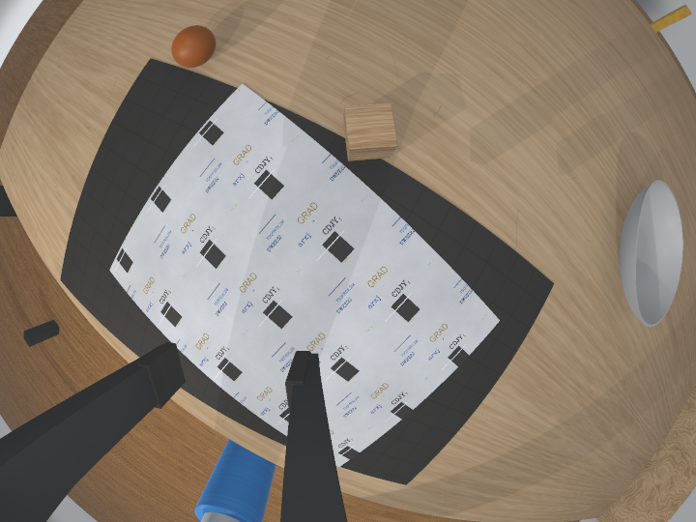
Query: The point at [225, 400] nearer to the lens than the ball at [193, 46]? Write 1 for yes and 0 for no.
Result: 0
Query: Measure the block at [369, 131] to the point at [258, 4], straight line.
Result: 7.6 inches
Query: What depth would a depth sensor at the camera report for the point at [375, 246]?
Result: 8.0 inches
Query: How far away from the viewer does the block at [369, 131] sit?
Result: 6.4 inches
